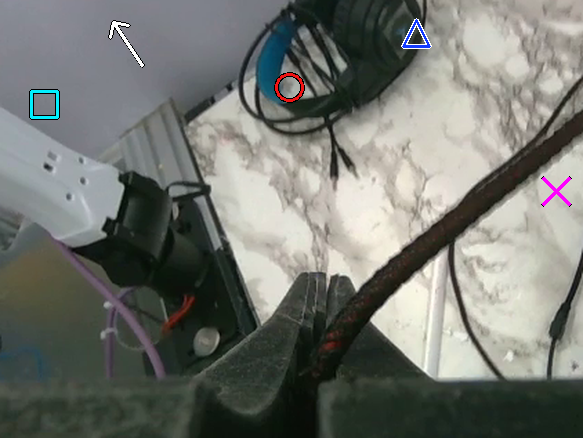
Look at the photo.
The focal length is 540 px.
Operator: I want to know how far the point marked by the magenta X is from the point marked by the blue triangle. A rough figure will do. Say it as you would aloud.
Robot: twenty-three centimetres
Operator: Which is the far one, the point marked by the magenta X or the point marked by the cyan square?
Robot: the point marked by the cyan square
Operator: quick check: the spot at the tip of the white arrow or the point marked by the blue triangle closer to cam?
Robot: the point marked by the blue triangle
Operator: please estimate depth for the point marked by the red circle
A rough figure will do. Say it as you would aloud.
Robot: sixty-eight centimetres
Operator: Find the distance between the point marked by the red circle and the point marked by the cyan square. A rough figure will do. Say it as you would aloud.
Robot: thirty-two centimetres
